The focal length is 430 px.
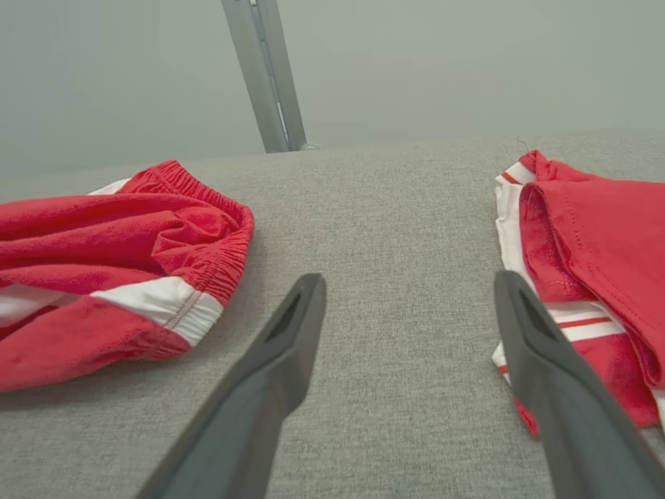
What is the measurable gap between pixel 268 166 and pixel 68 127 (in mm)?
536

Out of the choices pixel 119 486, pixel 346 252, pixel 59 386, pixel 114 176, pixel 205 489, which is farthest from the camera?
pixel 114 176

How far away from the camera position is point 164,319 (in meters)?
0.197

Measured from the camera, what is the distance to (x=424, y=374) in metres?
0.186

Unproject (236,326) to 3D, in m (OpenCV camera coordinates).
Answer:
(-0.048, 0.039, 0.226)

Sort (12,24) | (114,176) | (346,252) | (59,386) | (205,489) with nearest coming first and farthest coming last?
1. (205,489)
2. (59,386)
3. (346,252)
4. (114,176)
5. (12,24)

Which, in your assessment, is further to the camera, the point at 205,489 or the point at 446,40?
the point at 446,40

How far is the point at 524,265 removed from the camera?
21.9 centimetres

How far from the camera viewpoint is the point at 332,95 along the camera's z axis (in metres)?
0.689

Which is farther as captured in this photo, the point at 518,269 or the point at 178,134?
the point at 178,134

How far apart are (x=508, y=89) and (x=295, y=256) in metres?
0.546

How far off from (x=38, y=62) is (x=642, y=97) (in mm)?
946

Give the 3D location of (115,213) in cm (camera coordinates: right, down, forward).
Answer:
(-12.8, -2.2, 27.1)

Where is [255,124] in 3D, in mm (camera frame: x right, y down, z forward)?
(-125, -206, 723)

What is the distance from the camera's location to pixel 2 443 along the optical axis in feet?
0.647

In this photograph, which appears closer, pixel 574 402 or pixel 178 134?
pixel 574 402

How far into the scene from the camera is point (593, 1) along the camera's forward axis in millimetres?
551

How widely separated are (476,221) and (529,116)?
0.497 m

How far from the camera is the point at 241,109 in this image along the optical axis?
0.710m

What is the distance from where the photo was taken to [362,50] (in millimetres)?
639

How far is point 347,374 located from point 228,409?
0.126 meters

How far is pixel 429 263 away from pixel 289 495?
0.137 meters

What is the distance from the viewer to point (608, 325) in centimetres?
17.0
